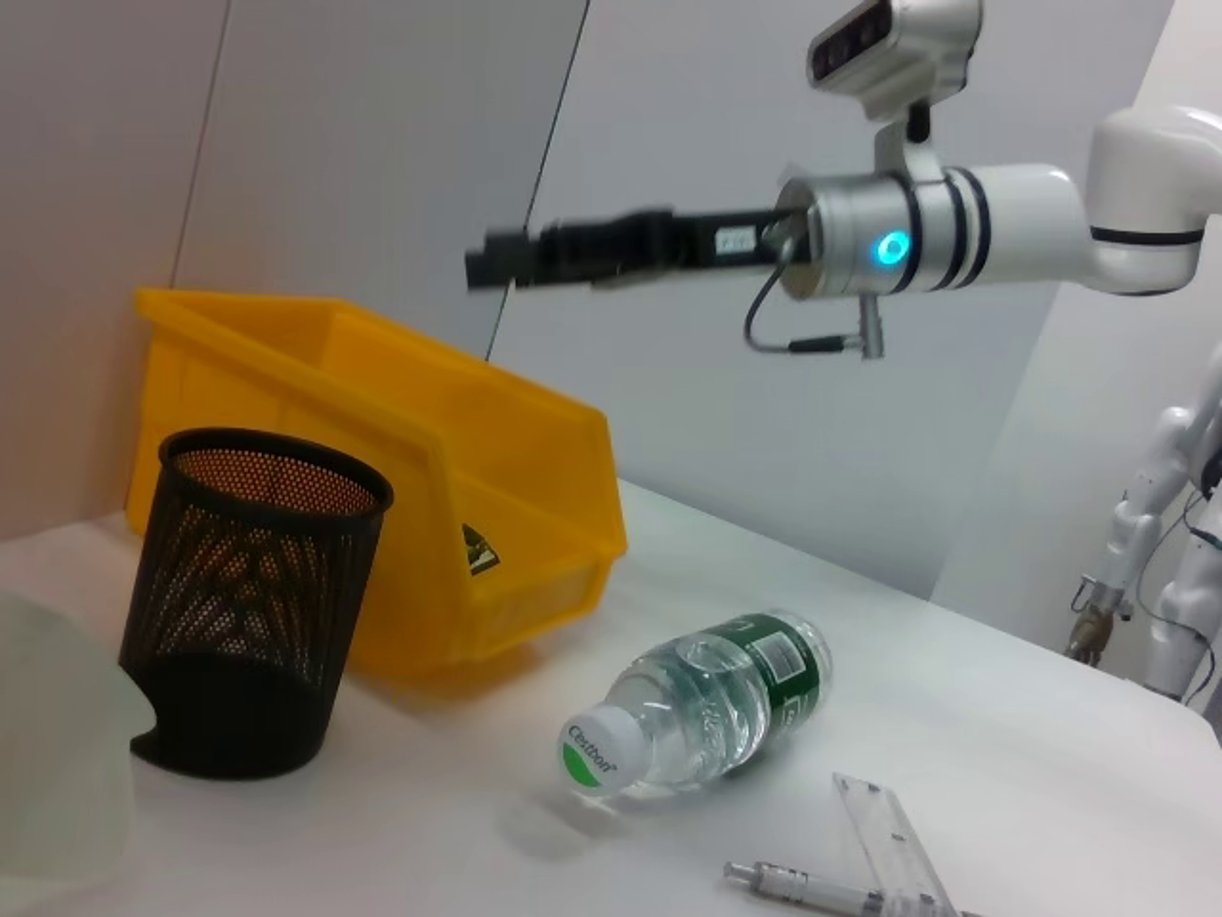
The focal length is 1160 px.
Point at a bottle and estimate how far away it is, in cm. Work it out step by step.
Pixel: (718, 692)
Edges: (661, 644), (725, 771)
Apparent span = √((725 − 661)² + (771 − 644)²) = 142 px
True span ≈ 5.8 cm
Depth = focal length × true span ÷ apparent span = 1160 × 5.8 ÷ 142 = 47.4 cm
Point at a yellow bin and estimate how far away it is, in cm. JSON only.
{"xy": [485, 453], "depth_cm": 60.8}
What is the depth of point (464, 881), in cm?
39.6
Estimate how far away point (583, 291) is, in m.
0.926
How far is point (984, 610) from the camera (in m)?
2.526
